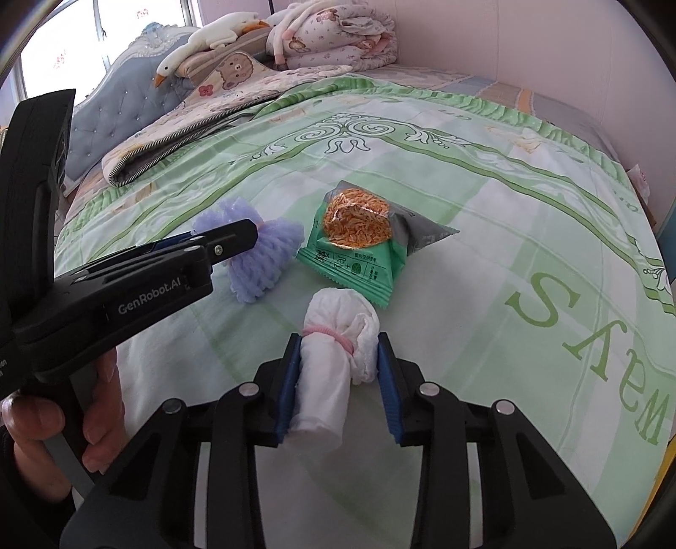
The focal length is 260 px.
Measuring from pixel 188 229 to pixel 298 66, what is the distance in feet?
4.245

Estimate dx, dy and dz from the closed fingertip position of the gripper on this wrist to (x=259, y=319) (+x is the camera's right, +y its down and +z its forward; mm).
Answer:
(-51, -8, 26)

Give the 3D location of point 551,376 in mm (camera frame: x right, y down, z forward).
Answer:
(121, 59, 103)

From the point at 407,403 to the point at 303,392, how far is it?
1.48 inches

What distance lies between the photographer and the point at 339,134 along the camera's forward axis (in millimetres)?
346

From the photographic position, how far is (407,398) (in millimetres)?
75

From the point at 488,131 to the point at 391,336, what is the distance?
0.405 m

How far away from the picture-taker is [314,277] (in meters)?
0.172

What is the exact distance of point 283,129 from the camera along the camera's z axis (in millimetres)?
413

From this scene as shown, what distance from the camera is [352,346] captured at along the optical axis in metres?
0.109

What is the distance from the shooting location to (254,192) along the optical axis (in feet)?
0.851

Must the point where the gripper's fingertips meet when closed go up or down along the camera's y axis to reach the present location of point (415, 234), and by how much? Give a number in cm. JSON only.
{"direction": "up", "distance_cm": 5.8}

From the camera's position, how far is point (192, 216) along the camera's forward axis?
0.253 metres

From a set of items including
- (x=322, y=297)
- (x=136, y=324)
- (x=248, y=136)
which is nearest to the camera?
(x=136, y=324)

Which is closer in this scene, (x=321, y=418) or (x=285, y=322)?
(x=321, y=418)

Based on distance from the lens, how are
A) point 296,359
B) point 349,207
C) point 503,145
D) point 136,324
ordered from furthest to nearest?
point 503,145
point 349,207
point 296,359
point 136,324

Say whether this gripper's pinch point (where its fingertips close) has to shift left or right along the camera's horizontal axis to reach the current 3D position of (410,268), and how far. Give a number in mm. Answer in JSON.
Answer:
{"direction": "right", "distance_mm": 45}

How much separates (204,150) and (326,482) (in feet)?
1.686

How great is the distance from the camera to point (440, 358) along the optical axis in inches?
4.88

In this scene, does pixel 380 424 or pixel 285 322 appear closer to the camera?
pixel 380 424

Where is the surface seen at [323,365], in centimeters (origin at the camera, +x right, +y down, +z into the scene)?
(-0.7, 3.5, 9.7)

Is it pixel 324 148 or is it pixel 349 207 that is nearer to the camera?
pixel 349 207

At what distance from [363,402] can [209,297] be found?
12.9cm

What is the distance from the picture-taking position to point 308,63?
3.197 ft

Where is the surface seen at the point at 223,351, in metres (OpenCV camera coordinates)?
(-0.071, 0.048, 0.142)

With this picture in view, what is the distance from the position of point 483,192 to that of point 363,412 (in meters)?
0.219

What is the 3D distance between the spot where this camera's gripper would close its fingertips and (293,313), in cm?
4.1
